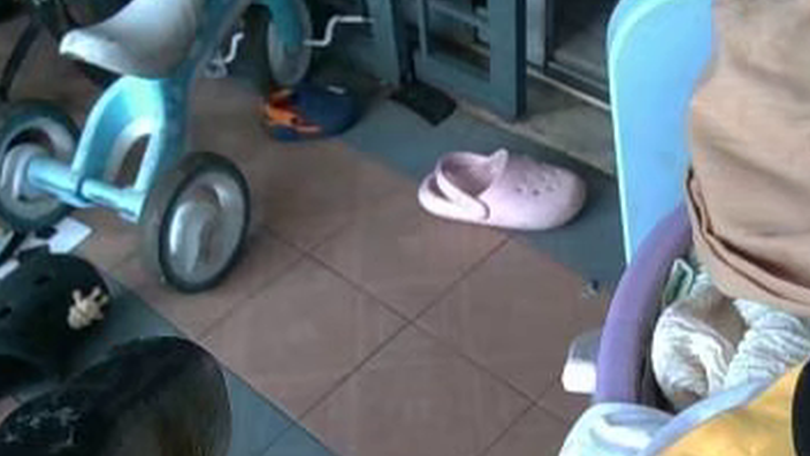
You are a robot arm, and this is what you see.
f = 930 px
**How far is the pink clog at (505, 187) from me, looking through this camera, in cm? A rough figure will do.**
Close to 115 centimetres.

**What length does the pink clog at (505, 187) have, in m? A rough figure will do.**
It comes to about 0.20 metres.

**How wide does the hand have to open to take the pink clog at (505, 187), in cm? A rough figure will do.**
I'd estimate 10 centimetres.

